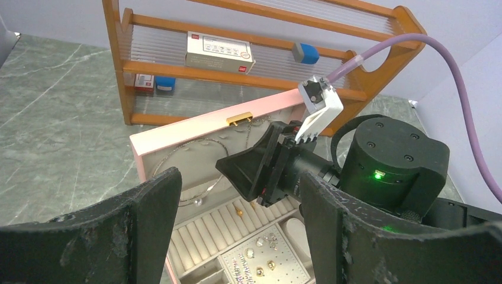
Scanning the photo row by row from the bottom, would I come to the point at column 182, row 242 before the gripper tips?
yes
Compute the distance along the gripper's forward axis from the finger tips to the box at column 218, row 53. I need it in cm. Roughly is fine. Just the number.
31
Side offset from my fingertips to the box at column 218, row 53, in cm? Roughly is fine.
5 left
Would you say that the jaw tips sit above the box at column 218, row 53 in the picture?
no
